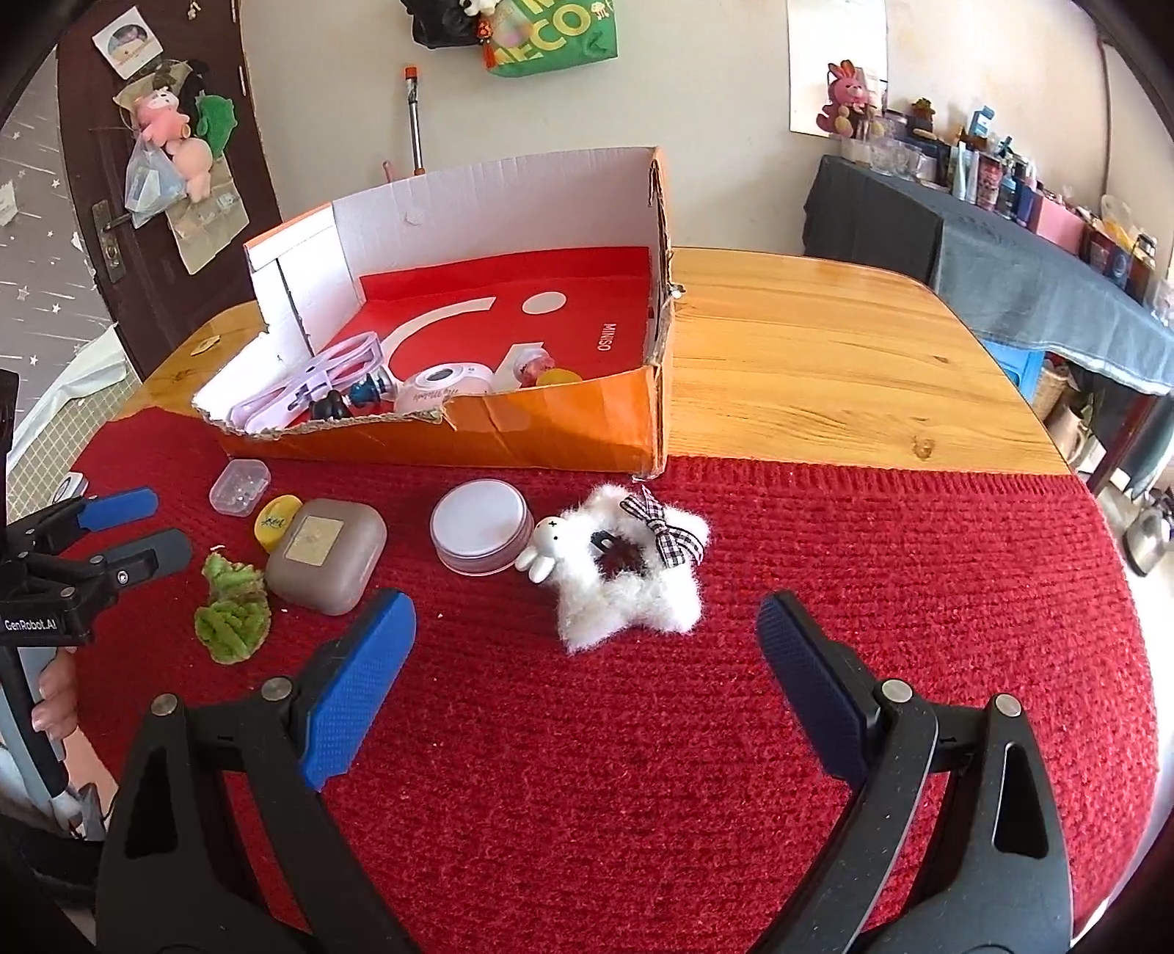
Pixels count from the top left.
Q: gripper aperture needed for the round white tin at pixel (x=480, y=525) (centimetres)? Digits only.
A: 3.8
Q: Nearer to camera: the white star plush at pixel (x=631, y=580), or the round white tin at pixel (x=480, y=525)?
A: white star plush
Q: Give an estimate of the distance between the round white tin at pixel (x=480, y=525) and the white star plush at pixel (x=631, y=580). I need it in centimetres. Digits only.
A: 6.1
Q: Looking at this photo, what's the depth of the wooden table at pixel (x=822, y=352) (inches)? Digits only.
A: 10.1
